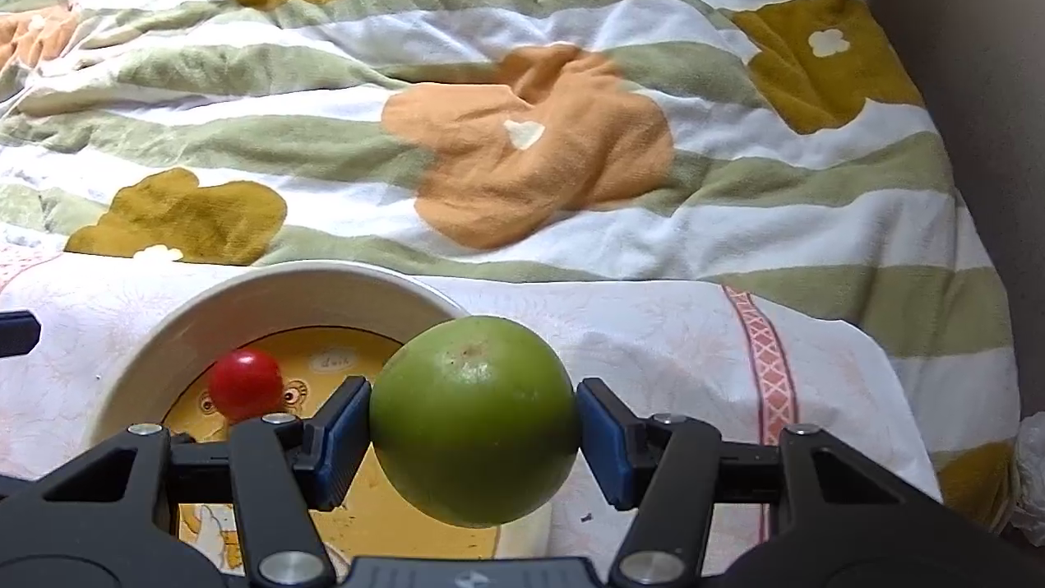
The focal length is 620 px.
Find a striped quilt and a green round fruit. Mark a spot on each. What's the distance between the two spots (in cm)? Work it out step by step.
Striped quilt: at (549, 71), depth ~ 62.3 cm
Green round fruit: at (471, 413), depth ~ 11.5 cm
Gap across the image ~ 23.1 cm
Depth gap = 62.3 - 11.5 = 50.8 cm
Straight-line distance = sqrt(gap across the image**2 + depth gap**2) = sqrt(23.1**2 + 50.8**2) = 55.8 cm
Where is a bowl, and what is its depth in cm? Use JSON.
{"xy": [339, 305], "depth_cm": 26.3}
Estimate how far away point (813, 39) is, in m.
0.587
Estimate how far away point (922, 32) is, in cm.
75.3
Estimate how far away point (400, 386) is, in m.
0.123
